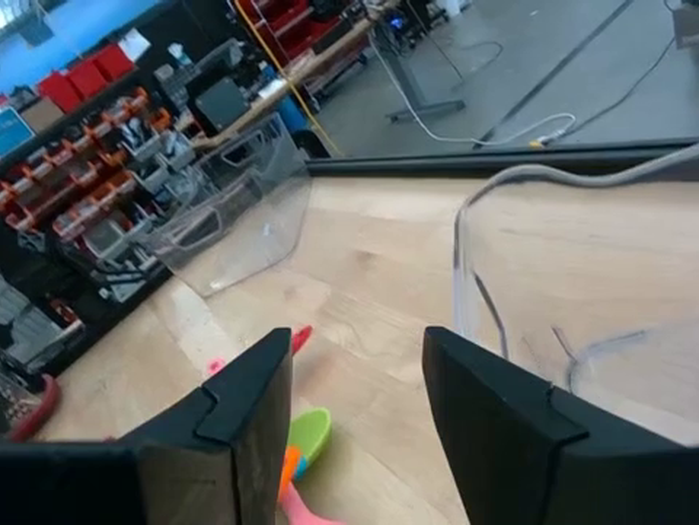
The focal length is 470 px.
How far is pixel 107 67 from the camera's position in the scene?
6.933 feet

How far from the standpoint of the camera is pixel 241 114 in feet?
7.900

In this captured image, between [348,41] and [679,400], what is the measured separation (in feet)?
9.192

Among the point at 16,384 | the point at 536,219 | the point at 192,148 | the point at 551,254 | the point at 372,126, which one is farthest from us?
the point at 372,126

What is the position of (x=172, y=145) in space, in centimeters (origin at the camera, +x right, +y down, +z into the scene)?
(-89.9, -59.3, 231.7)

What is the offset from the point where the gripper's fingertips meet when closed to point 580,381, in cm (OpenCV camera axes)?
(11.0, 3.8, 12.8)

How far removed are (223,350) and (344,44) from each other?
2.575 metres

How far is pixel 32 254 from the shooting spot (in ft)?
1.907

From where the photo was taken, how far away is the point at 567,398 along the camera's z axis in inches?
2.82

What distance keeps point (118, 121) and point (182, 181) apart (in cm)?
40.7

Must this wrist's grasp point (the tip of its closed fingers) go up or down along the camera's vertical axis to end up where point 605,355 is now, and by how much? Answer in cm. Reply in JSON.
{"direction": "down", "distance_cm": 2.6}

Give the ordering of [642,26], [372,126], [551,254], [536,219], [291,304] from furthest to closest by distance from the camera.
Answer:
1. [372,126]
2. [642,26]
3. [291,304]
4. [536,219]
5. [551,254]

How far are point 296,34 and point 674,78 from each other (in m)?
3.905

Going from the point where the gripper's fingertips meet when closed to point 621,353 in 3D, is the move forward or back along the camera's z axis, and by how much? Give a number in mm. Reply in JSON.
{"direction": "forward", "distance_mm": 129}

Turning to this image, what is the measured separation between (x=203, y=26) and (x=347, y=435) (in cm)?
518.2

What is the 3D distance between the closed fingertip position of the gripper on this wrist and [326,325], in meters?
0.284

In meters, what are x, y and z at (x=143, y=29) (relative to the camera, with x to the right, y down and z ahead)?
(-1.983, -2.231, 4.361)

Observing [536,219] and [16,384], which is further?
[16,384]

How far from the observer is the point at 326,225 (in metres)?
0.545

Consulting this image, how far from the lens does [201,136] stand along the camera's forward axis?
247.0 centimetres

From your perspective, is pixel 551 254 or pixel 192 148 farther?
pixel 192 148

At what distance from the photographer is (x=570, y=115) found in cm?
228.0

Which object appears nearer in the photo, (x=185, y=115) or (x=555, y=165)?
(x=555, y=165)

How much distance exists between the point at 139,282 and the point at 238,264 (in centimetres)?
22.5

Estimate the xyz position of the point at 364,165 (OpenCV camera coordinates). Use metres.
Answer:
(0.017, -0.122, 0.598)

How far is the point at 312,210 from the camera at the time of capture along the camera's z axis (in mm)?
607

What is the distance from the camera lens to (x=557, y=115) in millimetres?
2350
